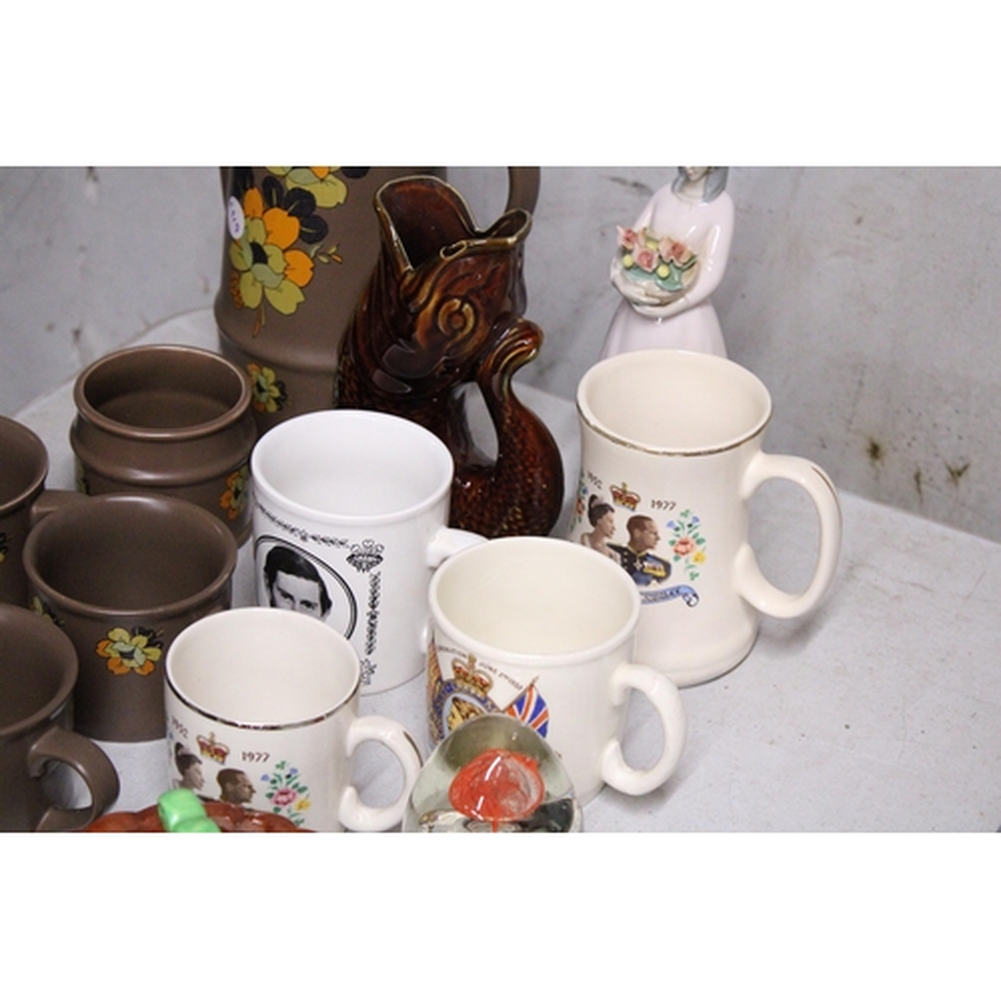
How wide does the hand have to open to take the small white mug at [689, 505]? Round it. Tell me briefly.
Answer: Around 11 cm across.
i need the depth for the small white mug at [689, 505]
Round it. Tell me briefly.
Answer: 108 cm, roughly.
